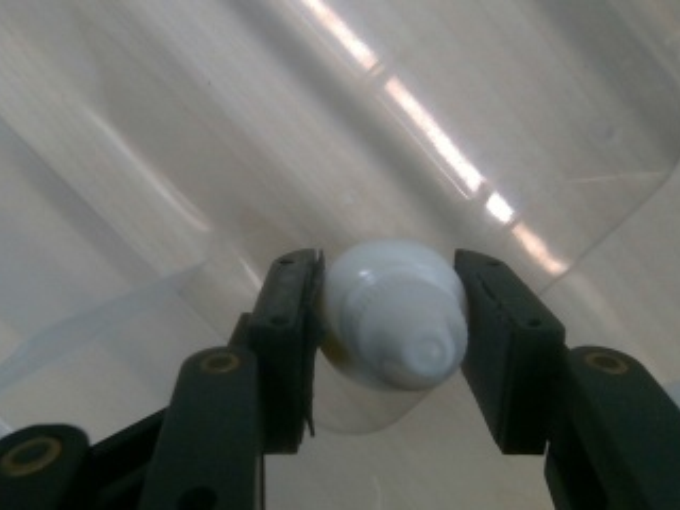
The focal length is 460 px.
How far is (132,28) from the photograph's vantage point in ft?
0.52

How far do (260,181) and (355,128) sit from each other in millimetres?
39

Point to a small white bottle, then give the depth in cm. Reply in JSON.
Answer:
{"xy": [392, 313], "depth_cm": 7.3}

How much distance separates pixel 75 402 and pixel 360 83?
162mm

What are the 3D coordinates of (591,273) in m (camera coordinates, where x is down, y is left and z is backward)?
(0.007, -0.092, -0.167)

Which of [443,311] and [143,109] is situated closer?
[443,311]

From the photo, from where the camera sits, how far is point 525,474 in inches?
7.12

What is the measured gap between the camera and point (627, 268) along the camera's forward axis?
167mm

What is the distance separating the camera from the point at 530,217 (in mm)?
165

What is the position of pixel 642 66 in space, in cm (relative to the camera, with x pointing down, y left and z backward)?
(-6.4, -10.3, -15.6)

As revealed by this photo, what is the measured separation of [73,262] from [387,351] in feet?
0.48

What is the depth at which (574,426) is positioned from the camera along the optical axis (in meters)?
0.06

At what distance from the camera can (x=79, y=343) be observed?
0.578 ft

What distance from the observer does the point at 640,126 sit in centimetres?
15.9

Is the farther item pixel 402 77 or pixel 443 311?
pixel 402 77

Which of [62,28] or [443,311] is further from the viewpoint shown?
[62,28]

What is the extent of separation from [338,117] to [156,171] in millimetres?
68

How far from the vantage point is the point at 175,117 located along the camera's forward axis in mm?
162
